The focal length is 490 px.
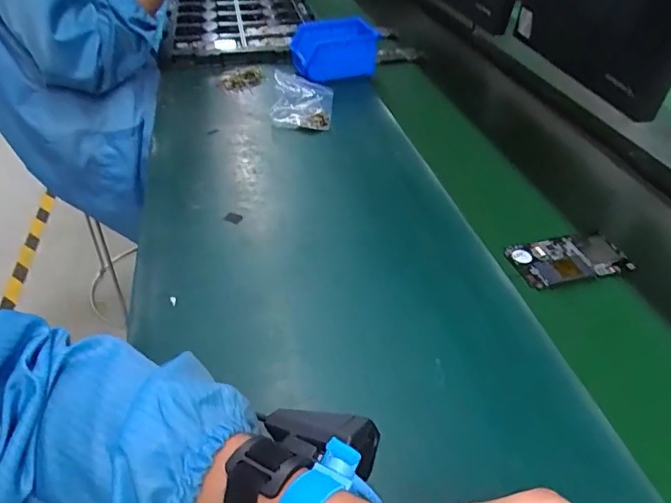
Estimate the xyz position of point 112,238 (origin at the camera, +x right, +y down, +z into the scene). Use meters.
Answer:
(-0.785, -0.045, 1.712)

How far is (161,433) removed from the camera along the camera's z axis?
0.879ft

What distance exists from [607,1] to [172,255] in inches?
27.92

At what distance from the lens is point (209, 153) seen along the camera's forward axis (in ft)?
2.27

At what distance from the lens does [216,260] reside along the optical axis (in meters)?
0.50

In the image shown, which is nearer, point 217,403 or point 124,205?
point 217,403

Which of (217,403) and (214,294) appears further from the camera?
(214,294)

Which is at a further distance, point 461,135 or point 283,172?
point 461,135

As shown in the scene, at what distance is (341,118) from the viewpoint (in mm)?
751

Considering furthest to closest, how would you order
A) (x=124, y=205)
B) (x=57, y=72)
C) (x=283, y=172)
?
1. (x=124, y=205)
2. (x=57, y=72)
3. (x=283, y=172)

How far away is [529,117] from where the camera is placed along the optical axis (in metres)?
1.02

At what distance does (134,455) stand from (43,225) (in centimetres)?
173.1

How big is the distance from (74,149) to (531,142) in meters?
0.90

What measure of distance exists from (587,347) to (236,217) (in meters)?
0.42

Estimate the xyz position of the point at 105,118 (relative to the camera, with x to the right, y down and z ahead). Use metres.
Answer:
(-0.458, -0.265, 0.965)

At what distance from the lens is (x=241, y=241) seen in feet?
1.70

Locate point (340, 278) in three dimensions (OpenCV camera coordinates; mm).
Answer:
(5, 26, 474)

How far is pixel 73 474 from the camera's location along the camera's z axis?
291mm

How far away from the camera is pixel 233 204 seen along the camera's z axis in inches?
22.39

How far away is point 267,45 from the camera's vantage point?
3.056ft

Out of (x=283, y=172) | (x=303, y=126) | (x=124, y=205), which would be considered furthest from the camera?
(x=124, y=205)

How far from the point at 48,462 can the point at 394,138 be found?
54.0cm

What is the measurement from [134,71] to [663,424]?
1.01 meters
